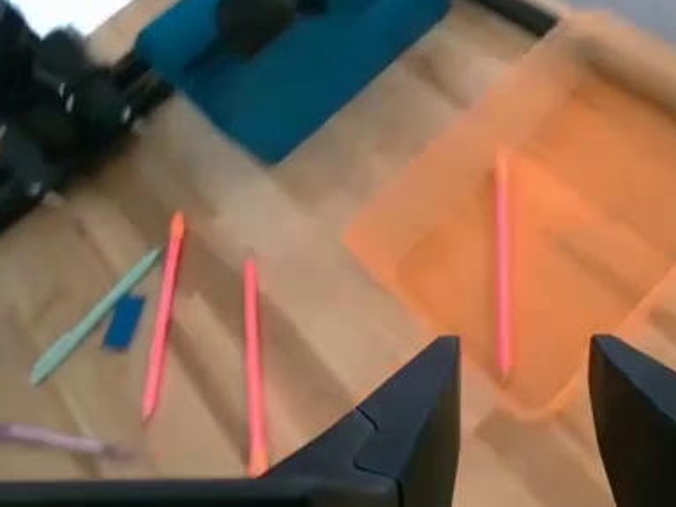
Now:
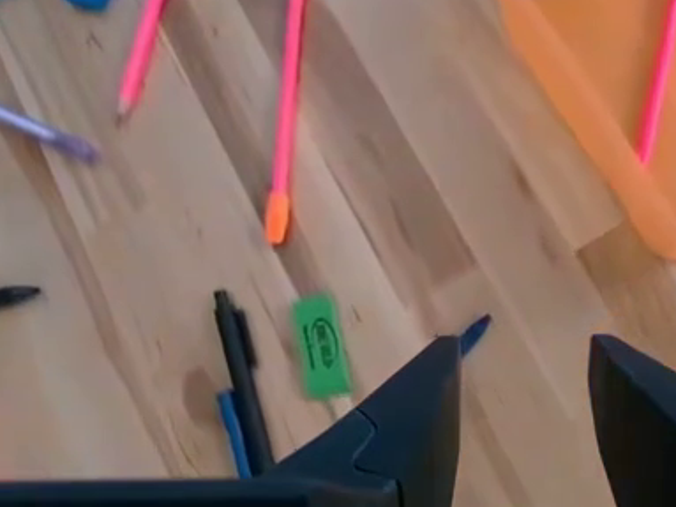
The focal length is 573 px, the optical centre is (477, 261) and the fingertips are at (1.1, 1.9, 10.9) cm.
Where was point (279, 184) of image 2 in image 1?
[256, 438]
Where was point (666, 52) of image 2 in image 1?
[501, 267]
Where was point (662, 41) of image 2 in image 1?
[497, 259]
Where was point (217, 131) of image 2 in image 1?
[211, 412]
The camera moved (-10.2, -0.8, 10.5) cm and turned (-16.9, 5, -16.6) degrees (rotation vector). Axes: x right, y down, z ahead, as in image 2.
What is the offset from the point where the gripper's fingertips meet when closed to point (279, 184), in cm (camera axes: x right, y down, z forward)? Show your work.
Match in image 1: (256, 438)
Lens distortion: small
Corrected for the turn = (256, 438) rotated by (16.9, -5, 16.6) degrees = (186, 192)
Disparity in x = 186 − 279 = -93 px
Pixels from centre = 186 − 477 = -291 px
Depth = (focal length × move right − pixels from centre × move ahead) ÷ disparity = (573 × (-10.2) − (-291) × 10.5) ÷ (-93) = (-5844.6 − (-3055.5)) ÷ (-93) = -2789.1 ÷ (-93) = 30.0 cm
Right of the camera = (x − centre x) × depth ÷ focal length = (279 − 477) × 30.0 ÷ 573 = -10.4 cm
Down from the camera = (y − centre y) × depth ÷ focal length = (184 − 261) × 30.0 ÷ 573 = -4.0 cm
Offset = (right, down, depth) − fingertips = (-10.4, -4.0, 30.0) − (1.1, 1.9, 10.9) = (-11.5, -5.9, 19.1) cm
Between the fingers? no
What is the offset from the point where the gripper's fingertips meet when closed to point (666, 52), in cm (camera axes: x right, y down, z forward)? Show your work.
Match in image 1: (501, 267)
Lens distortion: small
Corrected for the turn = (501, 267) rotated by (16.9, -5, 16.6) degrees = (474, 95)
Disparity in x = 474 − 666 = -192 px
Pixels from centre = 474 − 477 = -3 px
Depth = (focal length × move right − pixels from centre × move ahead) ÷ disparity = (573 × (-10.2) − (-3) × 10.5) ÷ (-192) = (-5844.6 − (-31.5)) ÷ (-192) = -5813.1 ÷ (-192) = 30.3 cm
Right of the camera = (x − centre x) × depth ÷ focal length = (666 − 477) × 30.3 ÷ 573 = 10.0 cm
Down from the camera = (y − centre y) × depth ÷ focal length = (52 − 261) × 30.3 ÷ 573 = -11.1 cm
Offset = (right, down, depth) − fingertips = (10.0, -11.1, 30.3) − (1.1, 1.9, 10.9) = (8.9, -13.0, 19.4) cm
Between the fingers? no
